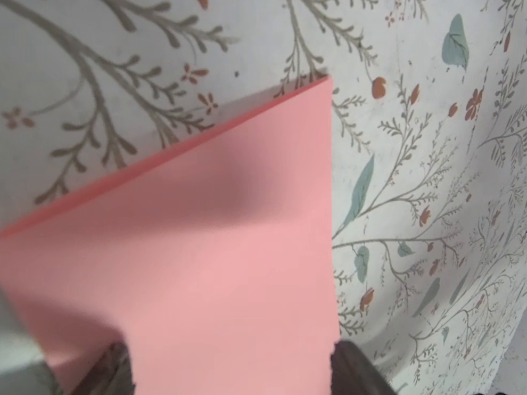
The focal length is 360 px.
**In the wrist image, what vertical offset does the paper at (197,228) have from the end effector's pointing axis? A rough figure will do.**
0.03 m up

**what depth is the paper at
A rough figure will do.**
around 0.10 m

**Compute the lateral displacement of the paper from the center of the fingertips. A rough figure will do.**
0.01 m to the left

